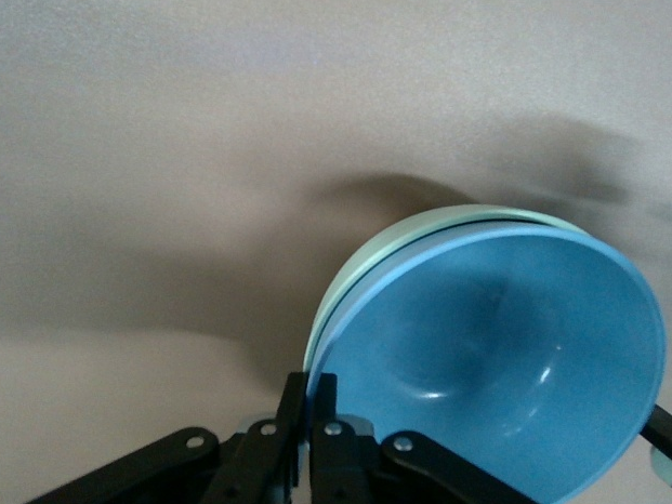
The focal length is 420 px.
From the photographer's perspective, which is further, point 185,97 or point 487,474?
point 185,97

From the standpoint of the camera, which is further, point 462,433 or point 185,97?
point 462,433

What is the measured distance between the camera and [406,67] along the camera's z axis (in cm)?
16.9

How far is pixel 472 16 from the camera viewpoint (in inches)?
6.50

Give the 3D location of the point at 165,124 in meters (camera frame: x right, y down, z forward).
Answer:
(-0.068, -0.050, 0.166)

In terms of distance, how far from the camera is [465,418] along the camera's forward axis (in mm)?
199

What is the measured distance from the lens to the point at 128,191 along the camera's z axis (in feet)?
0.569

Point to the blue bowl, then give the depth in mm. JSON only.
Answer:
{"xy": [498, 370], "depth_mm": 200}

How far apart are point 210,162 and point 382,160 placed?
0.073m

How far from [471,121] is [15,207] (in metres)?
0.193

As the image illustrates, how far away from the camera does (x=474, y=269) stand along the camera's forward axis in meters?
0.184

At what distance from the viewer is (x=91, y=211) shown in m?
0.175

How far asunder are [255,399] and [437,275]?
0.387ft

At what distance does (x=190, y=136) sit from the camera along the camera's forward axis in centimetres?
16.9

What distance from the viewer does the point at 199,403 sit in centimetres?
22.0

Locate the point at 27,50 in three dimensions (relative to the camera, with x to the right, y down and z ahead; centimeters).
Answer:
(-11.1, -7.2, 15.0)

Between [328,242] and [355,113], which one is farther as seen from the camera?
[328,242]

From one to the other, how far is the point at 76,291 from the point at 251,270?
0.078 metres
